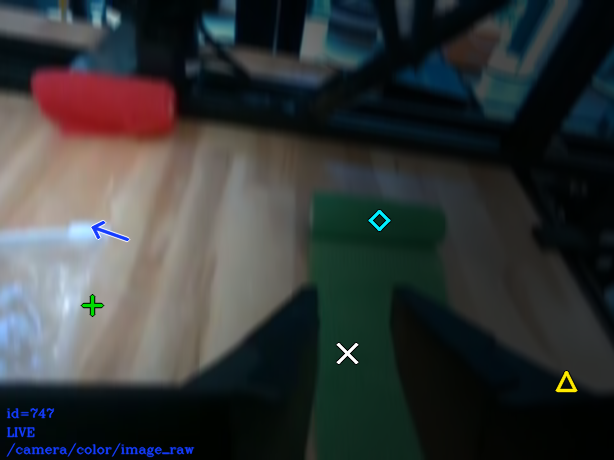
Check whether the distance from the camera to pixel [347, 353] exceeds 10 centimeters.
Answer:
Yes.
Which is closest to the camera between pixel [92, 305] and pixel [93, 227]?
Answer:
The nearer one is pixel [92, 305].
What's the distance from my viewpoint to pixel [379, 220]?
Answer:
31.6 centimeters or so.
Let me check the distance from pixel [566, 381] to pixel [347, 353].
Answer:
It's about 20.4 centimeters.
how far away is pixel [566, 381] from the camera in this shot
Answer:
Maybe 5.8 centimeters.
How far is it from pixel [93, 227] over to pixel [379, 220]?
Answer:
~20.7 centimeters
